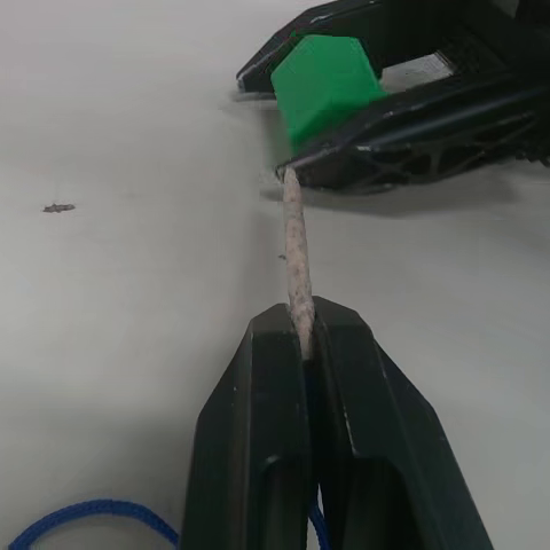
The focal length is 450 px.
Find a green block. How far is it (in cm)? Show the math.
Position in the image: (325, 80)
Endpoints: (279, 106), (364, 54)
Apparent span = sqrt((364 - 279)^2 + (106 - 54)^2) = 100 px
Actual span: about 2.9 cm
Distance from the camera = focal length * actual span / apparent span = 450 * 2.9 / 100 = 13.1 cm
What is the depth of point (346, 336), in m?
0.072
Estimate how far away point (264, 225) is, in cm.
13.0
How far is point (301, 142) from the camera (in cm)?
12.9
